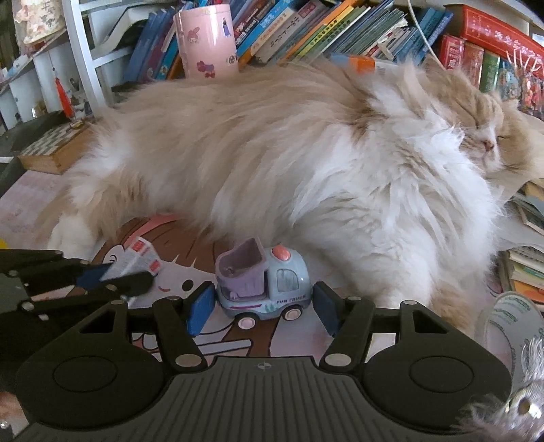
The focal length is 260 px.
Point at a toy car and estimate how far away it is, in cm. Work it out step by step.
Position in the image: (261, 283)
Endpoints: (217, 290), (307, 271)
Size in pixels = √((307 - 217)² + (290 - 271)²) = 92 px
Actual size ≈ 4.7 cm
Depth = focal length · actual size / size in pixels = 260 · 4.7 / 92 = 13.3 cm
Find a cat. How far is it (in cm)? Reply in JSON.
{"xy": [367, 171], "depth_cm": 15.2}
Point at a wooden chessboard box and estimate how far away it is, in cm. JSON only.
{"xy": [63, 145], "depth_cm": 35.0}
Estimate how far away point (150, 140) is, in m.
0.201
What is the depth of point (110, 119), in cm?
23.2
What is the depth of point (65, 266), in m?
0.147
